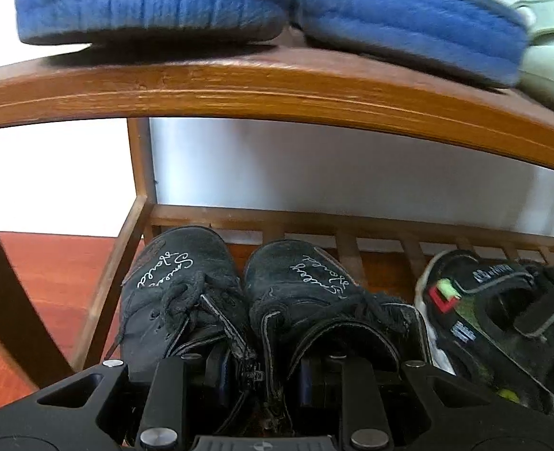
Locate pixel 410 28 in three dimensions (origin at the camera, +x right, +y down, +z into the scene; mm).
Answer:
(30, -44, 67)

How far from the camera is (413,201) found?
1.195 ft

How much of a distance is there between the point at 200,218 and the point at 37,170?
198 mm

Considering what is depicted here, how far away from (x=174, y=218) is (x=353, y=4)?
0.299 metres

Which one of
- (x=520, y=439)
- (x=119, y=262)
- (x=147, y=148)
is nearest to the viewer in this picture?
(x=520, y=439)

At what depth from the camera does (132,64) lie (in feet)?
0.191

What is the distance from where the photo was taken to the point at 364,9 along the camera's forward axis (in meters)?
0.067

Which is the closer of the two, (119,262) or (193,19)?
(193,19)

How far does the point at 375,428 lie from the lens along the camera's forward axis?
0.061 meters

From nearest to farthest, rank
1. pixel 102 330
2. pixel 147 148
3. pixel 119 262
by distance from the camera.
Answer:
pixel 102 330 → pixel 119 262 → pixel 147 148

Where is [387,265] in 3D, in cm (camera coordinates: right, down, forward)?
(12.4, 4.4, 39.0)

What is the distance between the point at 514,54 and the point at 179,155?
11.85 inches

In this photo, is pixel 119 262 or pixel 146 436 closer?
pixel 146 436

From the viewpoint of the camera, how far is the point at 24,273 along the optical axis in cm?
32.7

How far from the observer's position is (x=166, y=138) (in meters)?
0.316

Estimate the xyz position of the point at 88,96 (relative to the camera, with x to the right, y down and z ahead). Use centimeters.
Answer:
(-3.6, -2.6, 5.9)

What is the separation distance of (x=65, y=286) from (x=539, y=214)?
569 millimetres

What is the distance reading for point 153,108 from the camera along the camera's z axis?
0.206 feet

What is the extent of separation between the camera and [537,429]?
5.1cm

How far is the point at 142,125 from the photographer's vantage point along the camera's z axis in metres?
0.295

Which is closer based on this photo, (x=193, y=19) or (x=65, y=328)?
(x=193, y=19)

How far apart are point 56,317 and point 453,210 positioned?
1.421ft

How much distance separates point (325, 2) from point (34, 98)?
0.066 m
